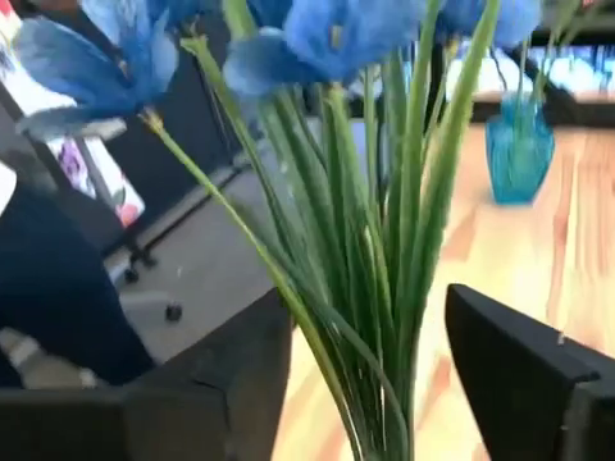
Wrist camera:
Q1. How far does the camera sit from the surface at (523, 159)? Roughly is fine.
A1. I'd say 0.46 m.

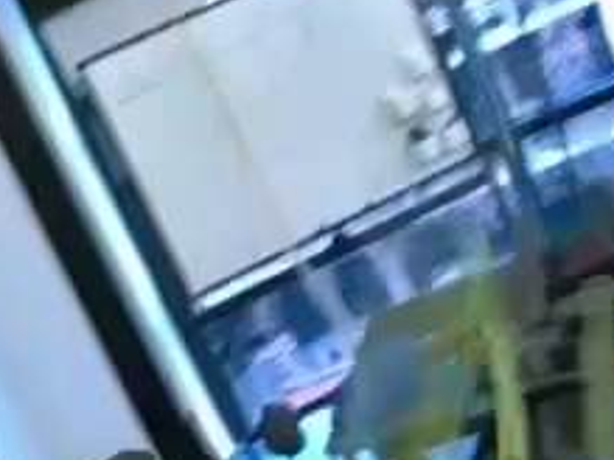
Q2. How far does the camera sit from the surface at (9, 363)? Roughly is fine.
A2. I'd say 3.60 m.

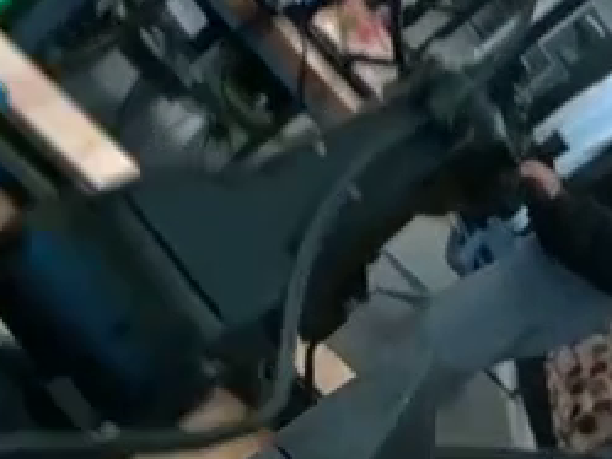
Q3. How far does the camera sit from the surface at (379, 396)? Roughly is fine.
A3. I'd say 0.09 m.

